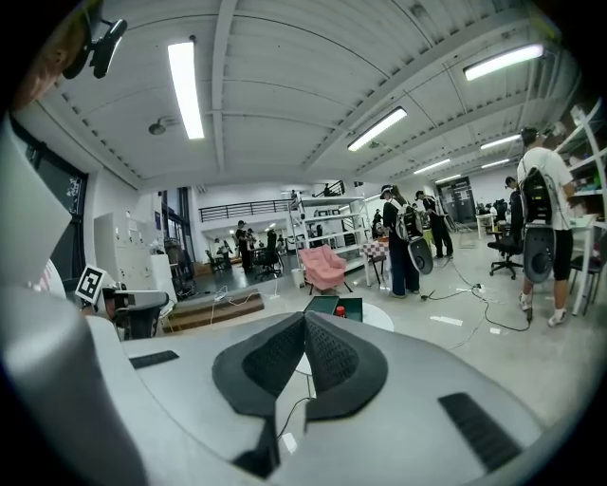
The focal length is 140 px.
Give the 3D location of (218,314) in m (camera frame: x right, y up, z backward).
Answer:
(-1.473, -1.272, -2.052)

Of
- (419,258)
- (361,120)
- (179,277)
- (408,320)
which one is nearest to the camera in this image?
(408,320)

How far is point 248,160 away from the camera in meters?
2.81

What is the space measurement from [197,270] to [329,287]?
241.26 inches

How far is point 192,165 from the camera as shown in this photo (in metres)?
2.30

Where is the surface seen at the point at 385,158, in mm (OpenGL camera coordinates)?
(2245, 2292, -3368)

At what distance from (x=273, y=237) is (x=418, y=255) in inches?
117.66

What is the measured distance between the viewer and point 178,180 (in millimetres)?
2405

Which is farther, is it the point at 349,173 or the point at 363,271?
the point at 349,173

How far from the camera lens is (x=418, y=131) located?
2.21 metres

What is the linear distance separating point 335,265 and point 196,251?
7.05 meters

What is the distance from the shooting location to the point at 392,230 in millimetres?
1723

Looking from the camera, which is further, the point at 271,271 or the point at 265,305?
the point at 271,271

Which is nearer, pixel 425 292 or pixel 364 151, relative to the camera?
pixel 425 292

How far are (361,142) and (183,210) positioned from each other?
7736 millimetres

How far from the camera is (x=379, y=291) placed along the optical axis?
2.13 m

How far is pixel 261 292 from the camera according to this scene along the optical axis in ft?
9.69

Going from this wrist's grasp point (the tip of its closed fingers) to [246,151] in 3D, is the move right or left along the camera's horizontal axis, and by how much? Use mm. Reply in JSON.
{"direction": "left", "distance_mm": 1167}

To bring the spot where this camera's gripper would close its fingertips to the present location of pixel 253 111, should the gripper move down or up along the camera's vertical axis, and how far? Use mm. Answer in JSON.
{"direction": "up", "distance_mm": 1858}

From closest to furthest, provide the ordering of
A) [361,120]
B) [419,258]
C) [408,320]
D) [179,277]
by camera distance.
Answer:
[408,320] < [419,258] < [361,120] < [179,277]

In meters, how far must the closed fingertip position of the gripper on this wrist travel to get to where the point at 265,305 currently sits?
2.77

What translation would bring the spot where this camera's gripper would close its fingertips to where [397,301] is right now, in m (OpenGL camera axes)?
(1.301, -0.805, -1.596)

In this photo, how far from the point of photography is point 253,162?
9.632 feet

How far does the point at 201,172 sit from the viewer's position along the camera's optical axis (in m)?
2.58

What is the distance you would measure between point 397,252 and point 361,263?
177.5cm

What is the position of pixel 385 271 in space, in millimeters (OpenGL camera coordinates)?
(1817, -724, -2947)

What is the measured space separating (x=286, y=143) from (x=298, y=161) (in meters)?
0.83
